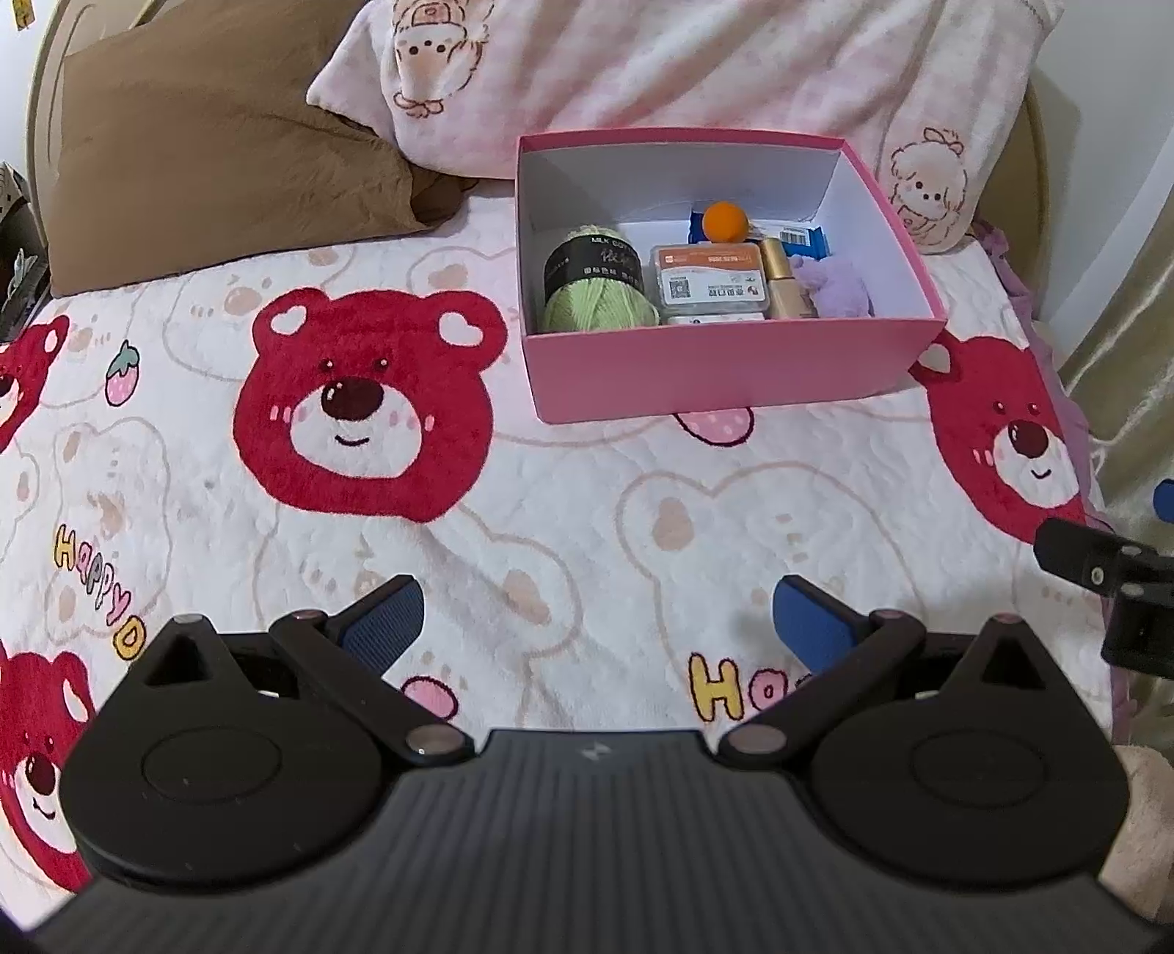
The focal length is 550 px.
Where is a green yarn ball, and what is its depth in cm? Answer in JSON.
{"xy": [599, 290], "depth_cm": 34.4}
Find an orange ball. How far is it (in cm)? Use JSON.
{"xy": [725, 221], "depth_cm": 40.5}
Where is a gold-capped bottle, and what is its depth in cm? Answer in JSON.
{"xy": [784, 279], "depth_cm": 39.6}
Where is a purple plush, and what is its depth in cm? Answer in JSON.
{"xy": [837, 287], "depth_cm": 36.4}
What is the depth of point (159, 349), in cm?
40.4
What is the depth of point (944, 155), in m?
0.38
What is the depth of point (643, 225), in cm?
46.4
